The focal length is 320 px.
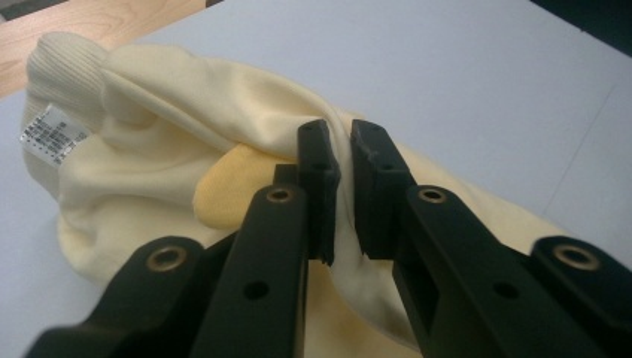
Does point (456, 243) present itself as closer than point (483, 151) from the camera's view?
Yes

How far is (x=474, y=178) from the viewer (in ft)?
0.739

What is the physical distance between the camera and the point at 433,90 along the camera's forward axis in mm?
262

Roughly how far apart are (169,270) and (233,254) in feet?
0.040

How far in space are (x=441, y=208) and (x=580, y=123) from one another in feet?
0.914

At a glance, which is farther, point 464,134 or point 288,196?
point 464,134

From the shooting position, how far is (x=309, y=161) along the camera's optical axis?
0.296ft

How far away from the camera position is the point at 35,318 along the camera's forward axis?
14.9 cm

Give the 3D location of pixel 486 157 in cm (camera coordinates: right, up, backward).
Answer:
(12.5, 1.6, -23.6)

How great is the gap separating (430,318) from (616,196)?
0.256 metres

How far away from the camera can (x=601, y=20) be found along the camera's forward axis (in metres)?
0.358

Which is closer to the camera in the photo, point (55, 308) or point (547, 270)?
point (547, 270)

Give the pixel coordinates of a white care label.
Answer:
(48,134)

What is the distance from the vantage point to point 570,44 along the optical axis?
0.325 metres

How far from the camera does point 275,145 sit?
0.383ft

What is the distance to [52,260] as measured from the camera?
0.531 ft

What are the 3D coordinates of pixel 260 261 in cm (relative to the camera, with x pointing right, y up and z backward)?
(-1.0, -1.5, -6.1)

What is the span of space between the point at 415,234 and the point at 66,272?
17.4 centimetres
